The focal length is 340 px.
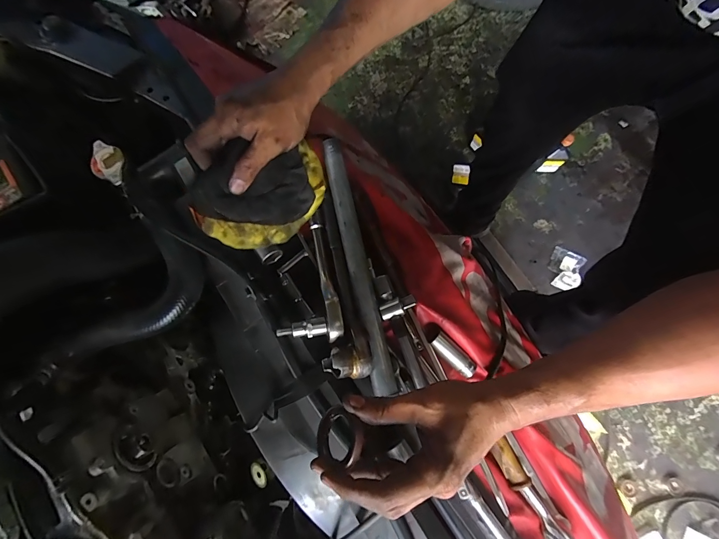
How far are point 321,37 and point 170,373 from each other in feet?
1.774

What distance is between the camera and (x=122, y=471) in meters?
0.394

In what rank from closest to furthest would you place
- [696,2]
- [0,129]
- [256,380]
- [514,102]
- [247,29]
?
[696,2], [256,380], [0,129], [514,102], [247,29]

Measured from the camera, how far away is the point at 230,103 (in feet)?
1.040

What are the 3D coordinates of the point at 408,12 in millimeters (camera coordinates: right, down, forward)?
(49, -259, 345)

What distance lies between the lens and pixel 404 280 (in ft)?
1.386

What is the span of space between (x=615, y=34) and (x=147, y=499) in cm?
82.2

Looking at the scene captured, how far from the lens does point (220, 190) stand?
1.149 ft

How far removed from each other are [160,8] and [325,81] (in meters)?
1.386

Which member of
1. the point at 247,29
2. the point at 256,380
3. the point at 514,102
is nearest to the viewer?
the point at 256,380

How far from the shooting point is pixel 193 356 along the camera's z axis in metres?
0.655

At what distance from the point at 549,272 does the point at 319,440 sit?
1432 mm

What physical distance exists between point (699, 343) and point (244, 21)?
2.218m

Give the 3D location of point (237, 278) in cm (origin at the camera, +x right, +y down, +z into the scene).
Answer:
(-14.4, 1.1, 40.2)

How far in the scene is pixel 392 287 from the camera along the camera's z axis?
1.354 ft

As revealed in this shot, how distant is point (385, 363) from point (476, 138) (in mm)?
1422

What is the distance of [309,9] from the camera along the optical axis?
1.797 m

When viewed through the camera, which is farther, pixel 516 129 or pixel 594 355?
pixel 516 129

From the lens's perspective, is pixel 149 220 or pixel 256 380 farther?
pixel 149 220

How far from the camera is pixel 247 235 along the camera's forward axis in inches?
15.08

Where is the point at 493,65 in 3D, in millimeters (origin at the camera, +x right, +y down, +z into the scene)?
(669, -1015, 1701)

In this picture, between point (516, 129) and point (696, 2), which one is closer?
point (696, 2)

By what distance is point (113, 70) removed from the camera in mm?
493
